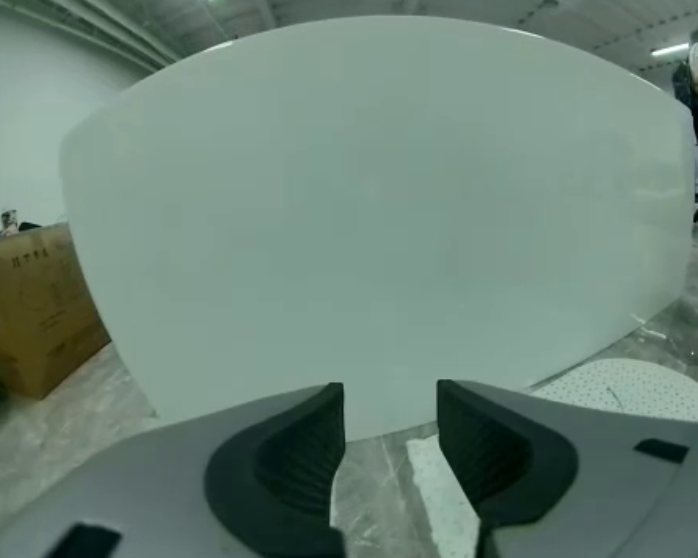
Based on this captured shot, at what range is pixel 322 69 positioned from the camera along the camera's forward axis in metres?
0.197

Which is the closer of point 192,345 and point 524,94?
point 524,94

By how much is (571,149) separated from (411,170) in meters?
0.243

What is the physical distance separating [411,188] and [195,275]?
0.903 feet

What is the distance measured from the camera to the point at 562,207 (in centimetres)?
24.2

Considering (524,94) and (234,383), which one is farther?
(234,383)

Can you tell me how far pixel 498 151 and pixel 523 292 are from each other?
0.653 feet

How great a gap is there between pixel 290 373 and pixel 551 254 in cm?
41.1

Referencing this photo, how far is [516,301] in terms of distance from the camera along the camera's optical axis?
0.290 metres

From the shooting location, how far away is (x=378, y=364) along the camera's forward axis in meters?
0.319

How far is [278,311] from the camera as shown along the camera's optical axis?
290mm

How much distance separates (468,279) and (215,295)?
0.318 meters

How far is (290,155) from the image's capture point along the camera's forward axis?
22.9 centimetres

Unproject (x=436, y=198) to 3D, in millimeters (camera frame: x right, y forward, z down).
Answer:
(96, 243, -91)

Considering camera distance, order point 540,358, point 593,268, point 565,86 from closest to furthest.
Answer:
point 565,86, point 593,268, point 540,358

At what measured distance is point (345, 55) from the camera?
192mm

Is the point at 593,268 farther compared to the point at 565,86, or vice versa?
the point at 593,268

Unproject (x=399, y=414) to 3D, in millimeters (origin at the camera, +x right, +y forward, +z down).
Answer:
(77, 355, 225)

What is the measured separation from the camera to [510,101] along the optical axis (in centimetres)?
20.0

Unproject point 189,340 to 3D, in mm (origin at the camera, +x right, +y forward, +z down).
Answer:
(-227, 307, 87)

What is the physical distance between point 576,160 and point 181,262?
542mm

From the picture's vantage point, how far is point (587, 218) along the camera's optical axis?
0.246 meters

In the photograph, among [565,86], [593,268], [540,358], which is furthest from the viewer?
[540,358]
